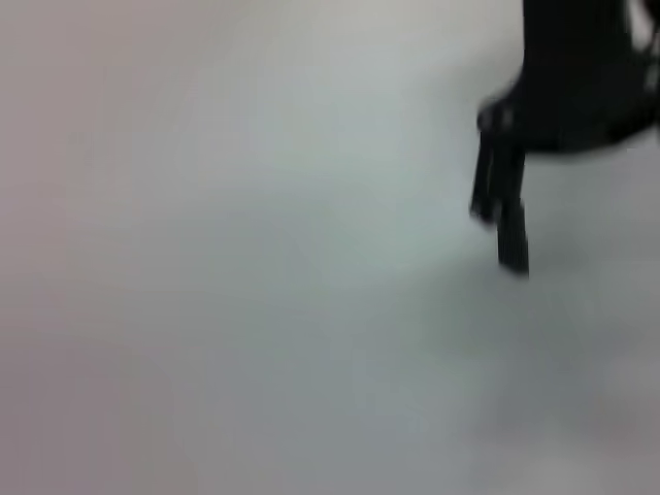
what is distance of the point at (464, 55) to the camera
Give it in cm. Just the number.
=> 48.9
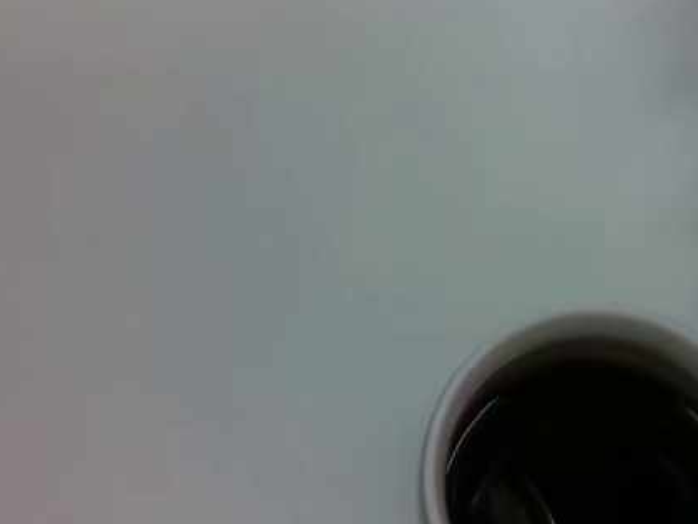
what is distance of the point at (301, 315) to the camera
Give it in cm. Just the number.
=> 34.6
